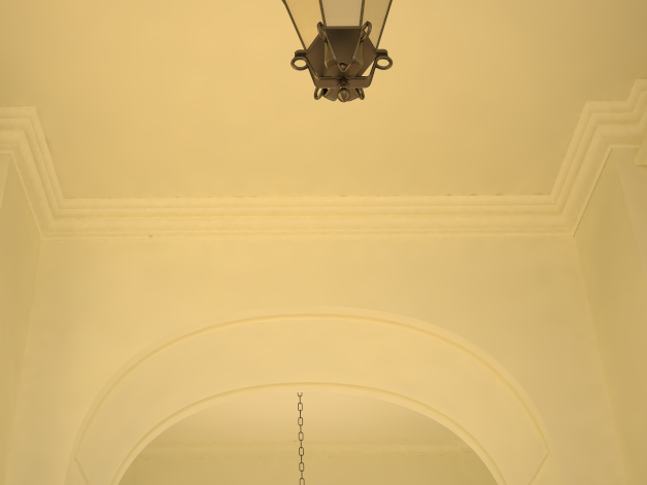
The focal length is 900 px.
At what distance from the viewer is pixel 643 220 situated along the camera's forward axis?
6613 mm

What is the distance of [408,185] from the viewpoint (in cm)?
768

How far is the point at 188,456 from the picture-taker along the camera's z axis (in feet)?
36.7

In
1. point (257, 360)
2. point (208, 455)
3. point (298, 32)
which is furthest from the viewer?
point (208, 455)

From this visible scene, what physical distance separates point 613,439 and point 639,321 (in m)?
0.93

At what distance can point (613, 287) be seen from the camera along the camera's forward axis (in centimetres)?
687

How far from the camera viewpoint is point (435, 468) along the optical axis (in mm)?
11252

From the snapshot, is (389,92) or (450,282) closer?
(389,92)

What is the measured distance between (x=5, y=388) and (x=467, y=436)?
4.02 metres

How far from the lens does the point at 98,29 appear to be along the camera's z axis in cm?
636

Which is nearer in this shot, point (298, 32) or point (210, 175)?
point (298, 32)

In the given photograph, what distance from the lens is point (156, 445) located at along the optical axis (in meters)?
11.2

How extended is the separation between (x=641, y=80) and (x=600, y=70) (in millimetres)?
328

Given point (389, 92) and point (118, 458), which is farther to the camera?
point (118, 458)

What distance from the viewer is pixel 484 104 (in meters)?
7.03

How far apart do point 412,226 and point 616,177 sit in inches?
64.9

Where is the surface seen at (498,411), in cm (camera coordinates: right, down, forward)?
(144, 138, 736)

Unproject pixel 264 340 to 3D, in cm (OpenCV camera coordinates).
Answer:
(-50, 82, 760)

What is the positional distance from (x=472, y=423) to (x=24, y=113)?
14.5 ft

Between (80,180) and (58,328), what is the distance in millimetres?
1248

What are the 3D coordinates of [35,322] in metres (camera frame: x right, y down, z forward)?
(-2.28, 0.63, 7.07)

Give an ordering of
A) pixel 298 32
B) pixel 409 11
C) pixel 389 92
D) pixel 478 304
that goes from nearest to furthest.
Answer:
pixel 298 32 → pixel 409 11 → pixel 389 92 → pixel 478 304

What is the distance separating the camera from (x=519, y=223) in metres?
7.77
